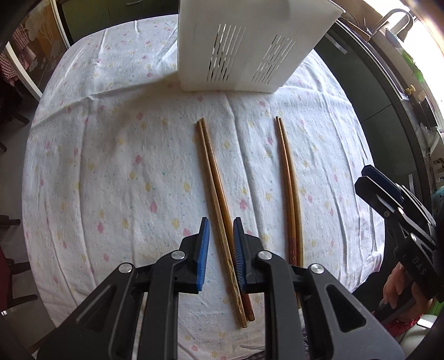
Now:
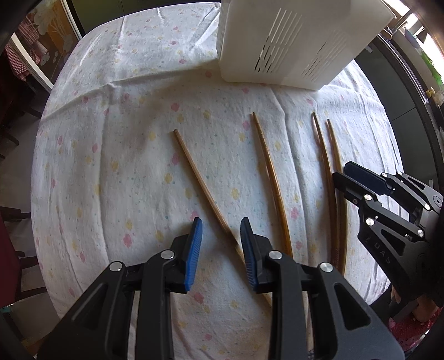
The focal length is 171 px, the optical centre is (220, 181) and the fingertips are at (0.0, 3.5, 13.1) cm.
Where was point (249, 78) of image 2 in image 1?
[204, 87]
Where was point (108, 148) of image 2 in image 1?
[86, 151]
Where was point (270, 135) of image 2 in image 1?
[219, 136]
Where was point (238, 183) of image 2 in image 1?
[189, 178]
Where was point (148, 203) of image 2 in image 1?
[117, 196]
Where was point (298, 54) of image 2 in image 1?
[244, 61]
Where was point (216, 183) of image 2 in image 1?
[171, 178]
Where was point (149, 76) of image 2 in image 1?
[121, 89]
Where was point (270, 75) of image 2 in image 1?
[222, 83]
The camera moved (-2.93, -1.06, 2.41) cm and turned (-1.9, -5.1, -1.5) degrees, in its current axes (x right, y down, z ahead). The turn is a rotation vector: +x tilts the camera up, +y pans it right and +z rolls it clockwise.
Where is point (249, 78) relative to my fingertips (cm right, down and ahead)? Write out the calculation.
In image 1: (204, 87)
Lens distortion: too large to triangulate
Estimated depth ≈ 15.0 cm
Right of the camera ≈ 3.0 cm
Down from the camera ≈ -10.6 cm
From the fingertips = (right, down, depth) - fingertips = (3.0, -10.6, 15.0) - (0.0, 3.5, 13.1) = (3.0, -14.1, 1.9) cm
Is that point where the fingertips would close? no
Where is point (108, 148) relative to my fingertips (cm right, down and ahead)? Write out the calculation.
In image 1: (86, 151)
Lens distortion: too large to triangulate
Estimated depth ≈ 12.9 cm
Right of the camera ≈ -10.2 cm
Down from the camera ≈ -3.0 cm
From the fingertips = (right, down, depth) - fingertips = (-10.2, -3.0, 12.9) - (0.0, 3.5, 13.1) = (-10.2, -6.5, -0.2) cm
Is that point where the fingertips would close? no
